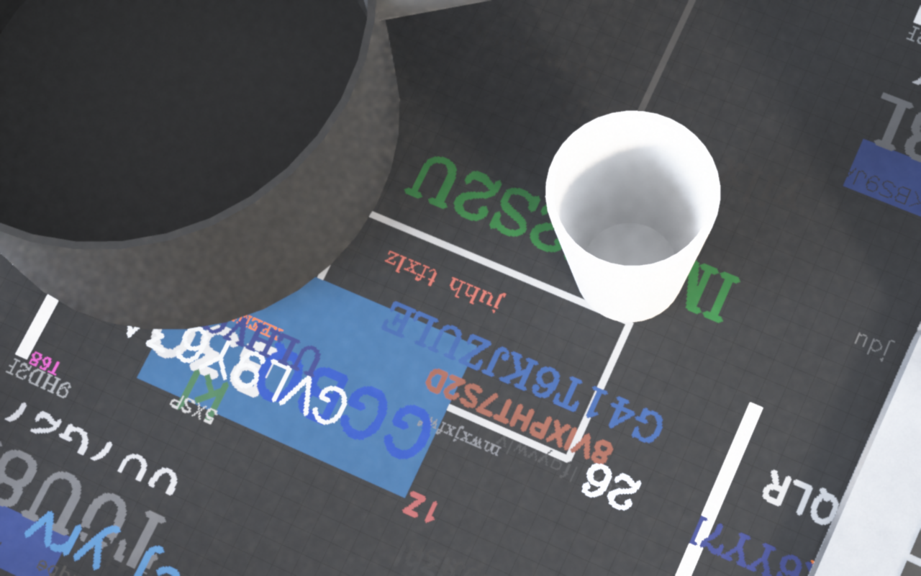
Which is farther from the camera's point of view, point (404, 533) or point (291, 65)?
point (291, 65)

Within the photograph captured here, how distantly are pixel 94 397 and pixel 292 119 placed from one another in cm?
14.7

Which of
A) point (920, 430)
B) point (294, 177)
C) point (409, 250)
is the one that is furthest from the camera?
point (409, 250)

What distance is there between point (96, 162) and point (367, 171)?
131 mm

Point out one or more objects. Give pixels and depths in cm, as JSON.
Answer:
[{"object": "cup", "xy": [632, 210], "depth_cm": 78.9}]

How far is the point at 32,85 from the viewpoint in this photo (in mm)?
840

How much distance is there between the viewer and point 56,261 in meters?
0.719

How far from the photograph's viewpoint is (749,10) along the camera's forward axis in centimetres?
83.0

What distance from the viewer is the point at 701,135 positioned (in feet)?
2.671

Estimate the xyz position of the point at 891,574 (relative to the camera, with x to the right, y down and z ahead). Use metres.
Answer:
(0.169, 0.112, 0.740)

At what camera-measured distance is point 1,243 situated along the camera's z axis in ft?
2.382

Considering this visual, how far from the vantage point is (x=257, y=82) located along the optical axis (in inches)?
32.78

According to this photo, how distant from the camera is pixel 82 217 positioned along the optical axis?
81.9 cm

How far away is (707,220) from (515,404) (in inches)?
5.11

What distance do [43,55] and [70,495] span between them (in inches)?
7.89

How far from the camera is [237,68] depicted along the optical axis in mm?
835

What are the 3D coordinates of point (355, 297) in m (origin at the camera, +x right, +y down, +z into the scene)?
(-0.045, 0.004, 0.803)

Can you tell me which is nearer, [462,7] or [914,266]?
[914,266]
